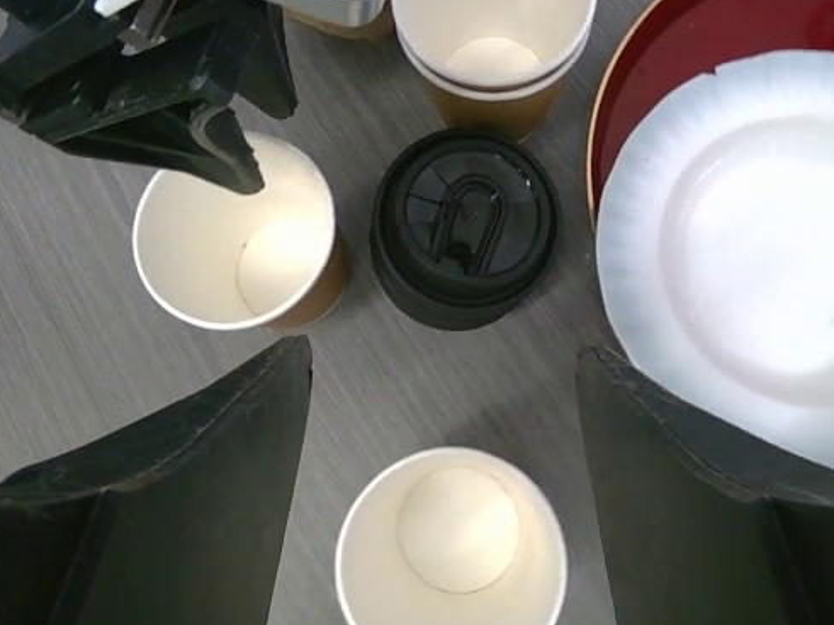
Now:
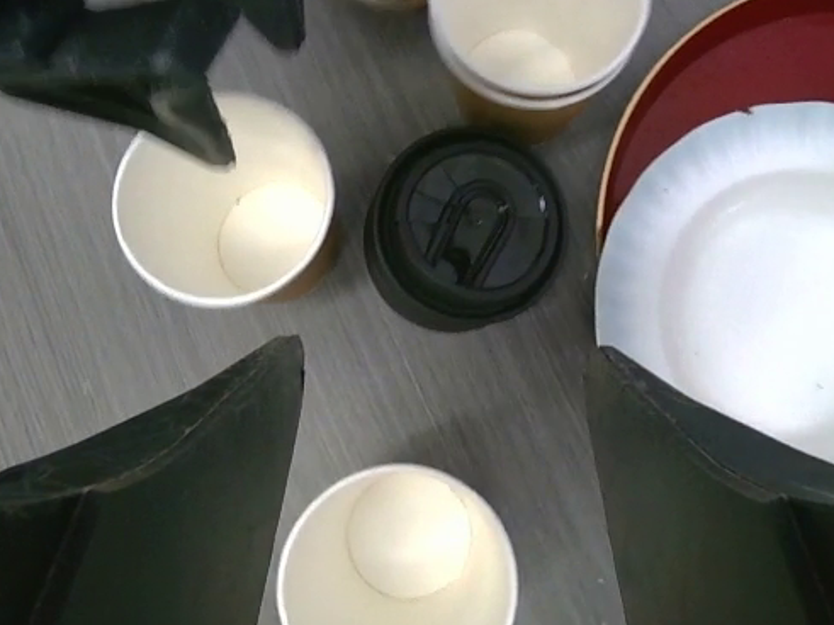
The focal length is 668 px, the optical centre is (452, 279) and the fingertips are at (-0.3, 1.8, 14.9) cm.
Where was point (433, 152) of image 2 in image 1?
[421, 156]
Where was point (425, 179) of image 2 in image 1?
[417, 182]
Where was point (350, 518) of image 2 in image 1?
[399, 520]
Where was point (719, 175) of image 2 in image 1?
[696, 136]
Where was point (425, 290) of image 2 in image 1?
[431, 284]
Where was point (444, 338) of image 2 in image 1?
[462, 336]
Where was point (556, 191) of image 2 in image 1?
[541, 173]
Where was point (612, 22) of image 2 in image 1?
[566, 9]
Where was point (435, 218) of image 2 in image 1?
[432, 217]
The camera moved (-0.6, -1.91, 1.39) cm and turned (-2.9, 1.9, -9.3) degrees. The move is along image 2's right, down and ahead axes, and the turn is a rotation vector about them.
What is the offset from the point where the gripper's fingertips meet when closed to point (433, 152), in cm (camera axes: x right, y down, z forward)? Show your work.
Match in image 1: (421, 156)
Lens distortion: small
Without the rotation = (421, 156) rotated by (2.9, -1.9, 9.3) degrees = (422, 115)
Parallax in y = 115 - 152 = -37 px
Pixels from centre = 115 - 279 = -164 px
Depth = (focal length * move down - pixels from centre * move ahead) / parallax = (668 * (-1.91) - (-164) * 1.39) / (-37) = (-1275.88 - (-227.96)) / (-37) = -1047.92 / (-37) = 28.3 cm
Right of the camera = (x - centre x) * depth / focal length = (433 - 452) * 28.3 / 668 = -0.8 cm
Down from the camera = (y - centre y) * depth / focal length = (152 - 279) * 28.3 / 668 = -5.4 cm
From the fingertips = (right, down, depth) - fingertips = (-0.8, -5.4, 28.3) - (-0.3, 1.8, 14.9) = (-0.5, -7.2, 13.4) cm
Between the fingers? no
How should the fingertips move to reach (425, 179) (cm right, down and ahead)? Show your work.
Match in image 1: (417, 182)
Lens distortion: small
Without the rotation = (417, 182) rotated by (2.9, -1.9, 9.3) degrees = (414, 141)
Parallax in y = 141 - 179 = -38 px
Pixels from centre = 141 - 279 = -138 px
Depth = (focal length * move down - pixels from centre * move ahead) / parallax = (668 * (-1.91) - (-138) * 1.39) / (-38) = (-1275.88 - (-191.82)) / (-38) = -1084.06 / (-38) = 28.5 cm
Right of the camera = (x - centre x) * depth / focal length = (425 - 452) * 28.5 / 668 = -1.2 cm
Down from the camera = (y - centre y) * depth / focal length = (179 - 279) * 28.5 / 668 = -4.3 cm
From the fingertips = (right, down, depth) - fingertips = (-1.2, -4.3, 28.5) - (-0.3, 1.8, 14.9) = (-0.9, -6.1, 13.6) cm
Between the fingers? no
